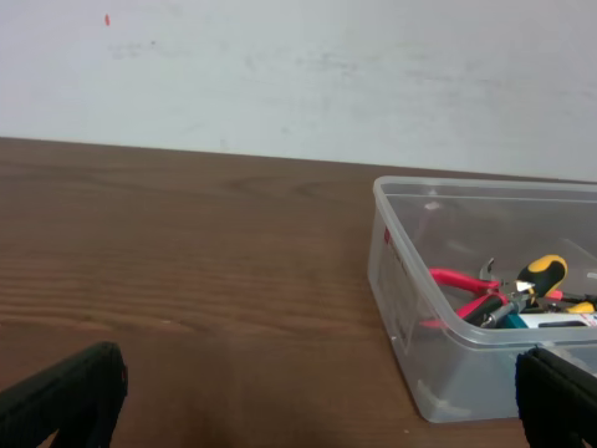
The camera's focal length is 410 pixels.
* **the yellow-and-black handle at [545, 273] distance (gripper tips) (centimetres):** 32.6
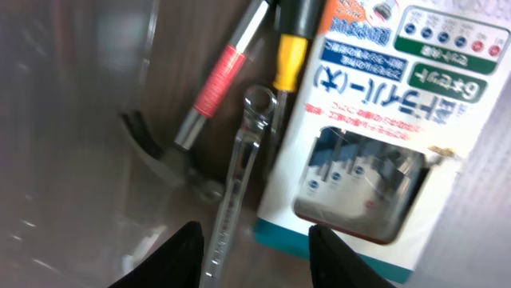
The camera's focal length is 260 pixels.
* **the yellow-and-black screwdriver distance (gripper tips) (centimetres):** 8.4
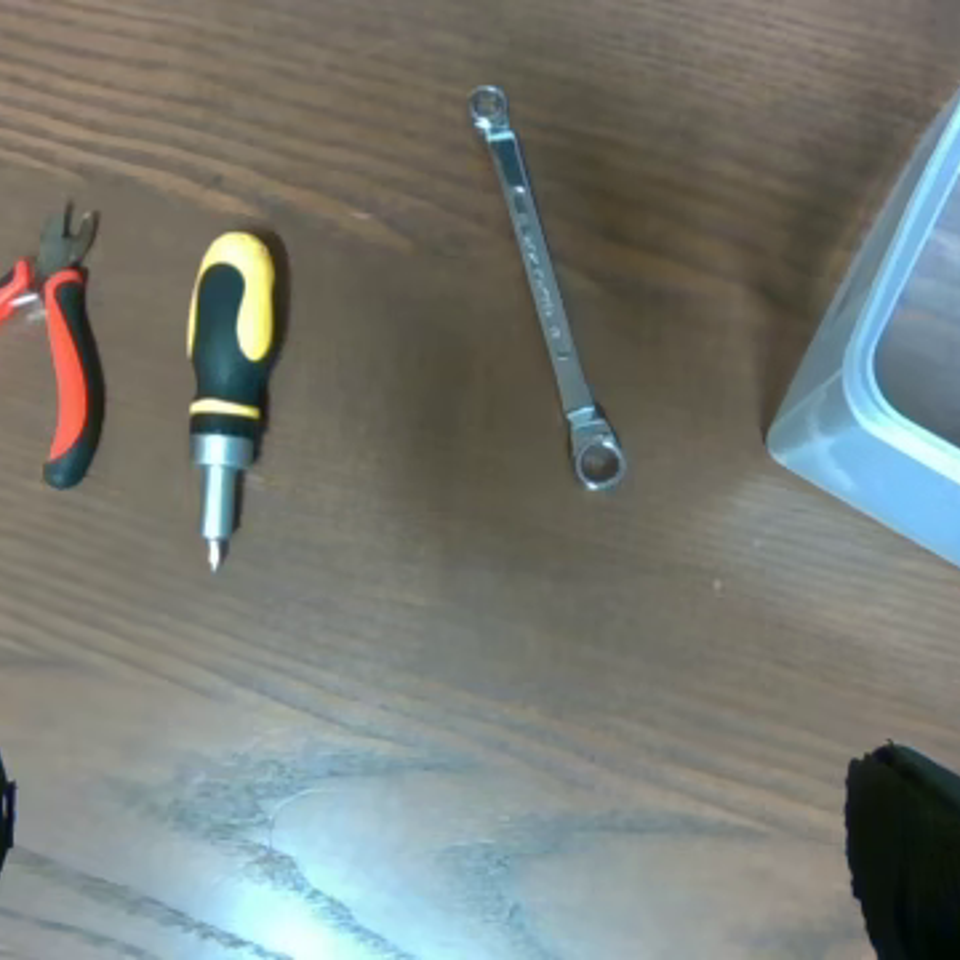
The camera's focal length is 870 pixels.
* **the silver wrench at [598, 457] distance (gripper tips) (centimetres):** 23.7
